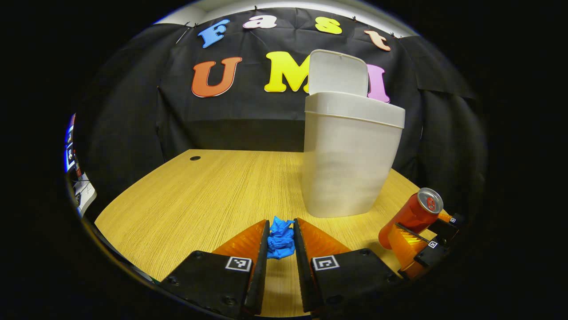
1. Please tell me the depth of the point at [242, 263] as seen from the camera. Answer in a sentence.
The picture puts the point at [242, 263] at a depth of 0.063 meters.
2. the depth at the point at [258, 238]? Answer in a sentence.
The camera sees the point at [258, 238] at a depth of 0.108 meters.
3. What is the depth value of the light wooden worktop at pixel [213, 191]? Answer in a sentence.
Seen from the camera, the light wooden worktop at pixel [213, 191] lies at a depth of 0.357 meters.
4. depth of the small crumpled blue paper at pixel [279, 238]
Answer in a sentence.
The small crumpled blue paper at pixel [279, 238] is at a depth of 0.119 meters.
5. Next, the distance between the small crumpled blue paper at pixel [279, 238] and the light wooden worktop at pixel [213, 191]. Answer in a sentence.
The 3D distance between the small crumpled blue paper at pixel [279, 238] and the light wooden worktop at pixel [213, 191] comes to 0.304 meters.
